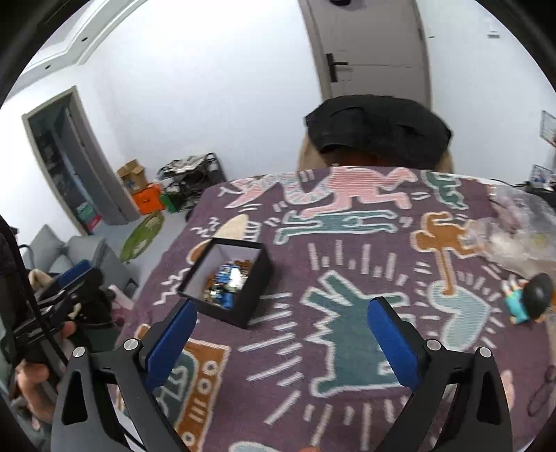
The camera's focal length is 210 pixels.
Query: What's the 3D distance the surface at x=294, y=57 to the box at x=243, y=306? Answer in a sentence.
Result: The vector from the surface at x=294, y=57 to the box at x=243, y=306 has a length of 65.7 inches.
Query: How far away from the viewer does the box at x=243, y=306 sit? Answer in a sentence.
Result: Measured from the camera, the box at x=243, y=306 is 10.7 inches away.
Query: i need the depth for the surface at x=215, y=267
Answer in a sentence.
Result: Measured from the camera, the surface at x=215, y=267 is 14.2 inches away.
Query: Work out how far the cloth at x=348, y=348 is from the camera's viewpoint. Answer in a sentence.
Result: The camera sees the cloth at x=348, y=348 at a depth of 9.2 inches.
